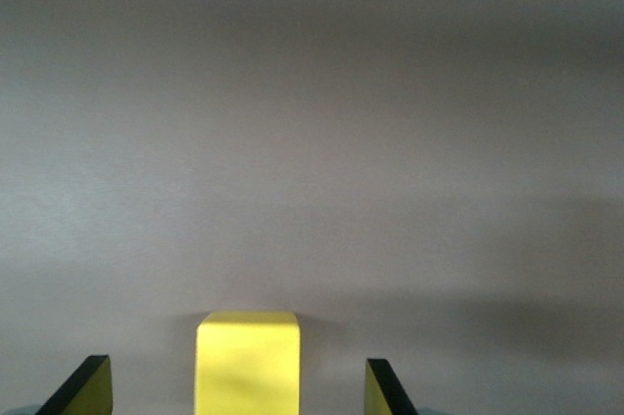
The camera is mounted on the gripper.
Question: The block near (247, 389): how do the jaws need to move on all three axes to get there in cm?
Answer: right: 0.0; down: 2.7; forward: 3.4

